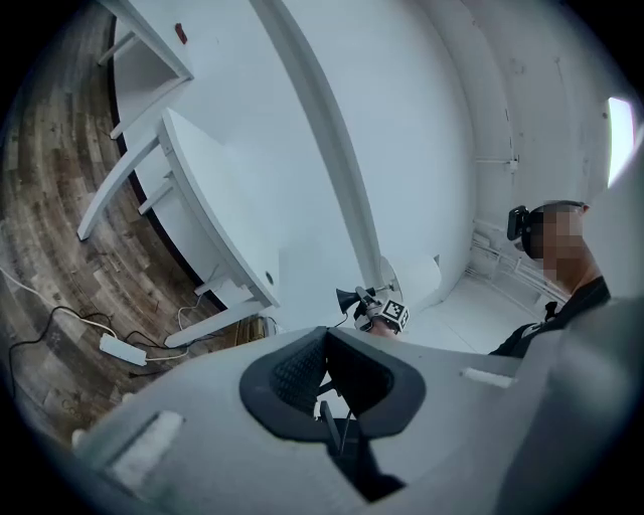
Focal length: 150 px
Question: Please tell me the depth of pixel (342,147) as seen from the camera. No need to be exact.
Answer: That's 36 inches.

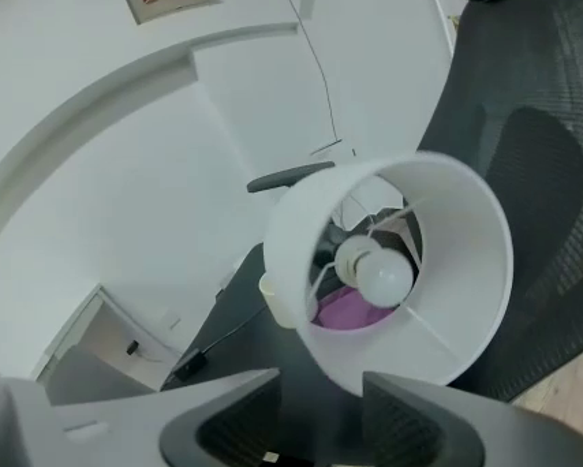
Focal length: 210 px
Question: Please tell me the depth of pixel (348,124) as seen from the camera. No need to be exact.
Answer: That's 46 inches.

